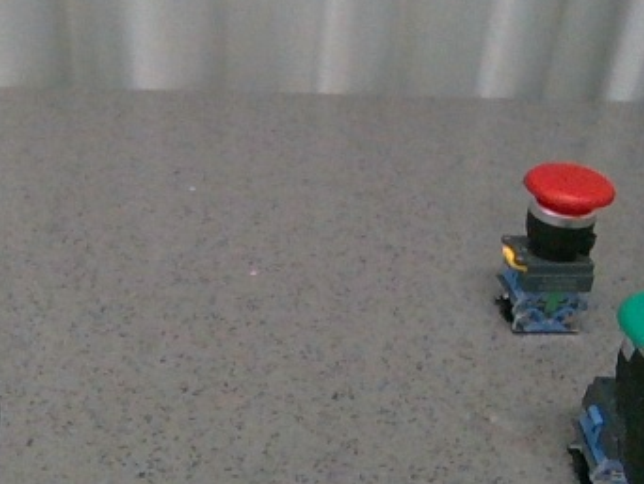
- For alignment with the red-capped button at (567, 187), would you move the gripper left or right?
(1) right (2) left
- (1)
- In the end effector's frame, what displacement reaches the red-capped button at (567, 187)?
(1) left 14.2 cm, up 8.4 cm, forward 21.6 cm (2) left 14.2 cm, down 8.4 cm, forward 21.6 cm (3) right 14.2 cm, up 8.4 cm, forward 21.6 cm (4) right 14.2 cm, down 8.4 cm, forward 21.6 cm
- (4)
